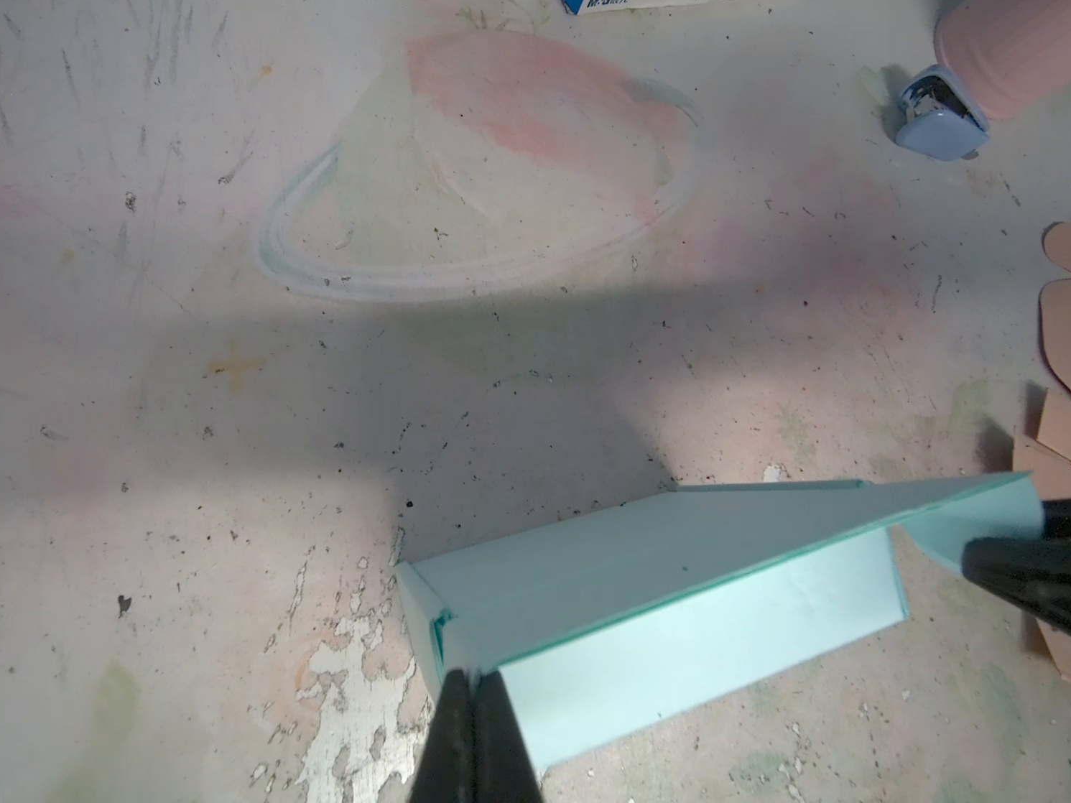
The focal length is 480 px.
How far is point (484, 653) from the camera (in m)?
0.095
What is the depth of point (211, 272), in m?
0.225
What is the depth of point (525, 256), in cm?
26.3
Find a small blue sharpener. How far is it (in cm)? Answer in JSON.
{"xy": [944, 131], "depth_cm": 32.7}
